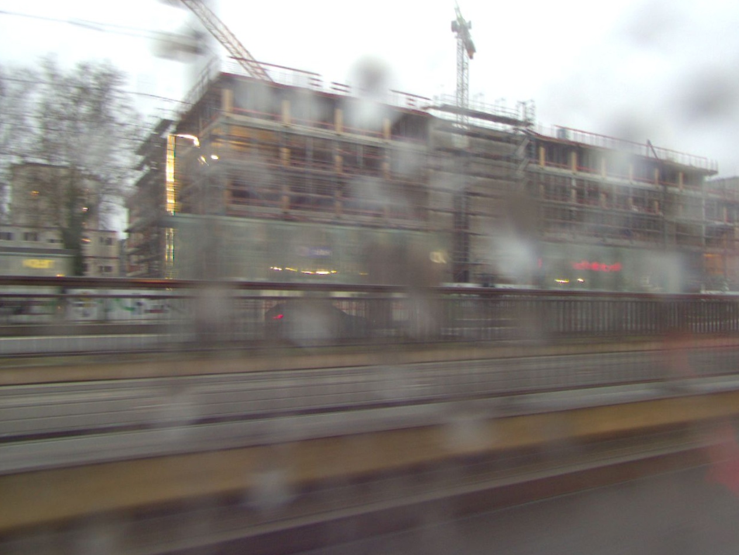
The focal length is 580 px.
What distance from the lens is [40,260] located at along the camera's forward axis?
21675 mm

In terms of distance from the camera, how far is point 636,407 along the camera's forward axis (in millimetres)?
5842

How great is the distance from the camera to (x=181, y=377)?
9001 mm

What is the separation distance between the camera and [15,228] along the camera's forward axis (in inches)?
2226

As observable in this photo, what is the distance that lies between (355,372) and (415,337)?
2825mm

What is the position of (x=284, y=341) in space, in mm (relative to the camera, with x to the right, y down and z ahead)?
(-1862, 1326, 12393)

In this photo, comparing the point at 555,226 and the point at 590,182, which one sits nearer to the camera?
the point at 555,226

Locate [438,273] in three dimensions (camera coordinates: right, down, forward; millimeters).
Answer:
(1777, -108, 15392)

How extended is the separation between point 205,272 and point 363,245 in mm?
4499

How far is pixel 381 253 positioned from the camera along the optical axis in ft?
47.6

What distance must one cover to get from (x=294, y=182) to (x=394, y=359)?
4576 cm

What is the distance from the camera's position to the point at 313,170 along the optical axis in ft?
168

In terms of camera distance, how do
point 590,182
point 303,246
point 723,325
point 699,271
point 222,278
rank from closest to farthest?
point 723,325 → point 222,278 → point 303,246 → point 699,271 → point 590,182

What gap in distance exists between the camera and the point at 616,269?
1942 centimetres

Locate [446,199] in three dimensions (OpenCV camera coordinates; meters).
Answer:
(7.94, -7.79, 60.98)

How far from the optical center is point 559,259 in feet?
58.7

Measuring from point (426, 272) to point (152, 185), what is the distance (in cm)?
6067

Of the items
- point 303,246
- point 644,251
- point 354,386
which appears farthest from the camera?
point 644,251

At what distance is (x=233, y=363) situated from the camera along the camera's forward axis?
31.4ft

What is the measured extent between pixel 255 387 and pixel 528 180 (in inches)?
2411

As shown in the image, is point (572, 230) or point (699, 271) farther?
point (572, 230)

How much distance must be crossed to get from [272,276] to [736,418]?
8.83 m

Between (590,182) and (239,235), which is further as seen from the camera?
(590,182)
